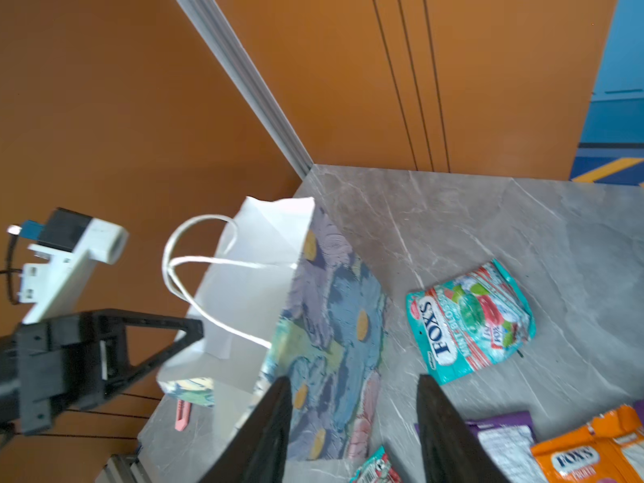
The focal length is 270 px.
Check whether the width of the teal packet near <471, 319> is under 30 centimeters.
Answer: Yes.
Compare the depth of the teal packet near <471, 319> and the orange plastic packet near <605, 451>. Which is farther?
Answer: teal packet
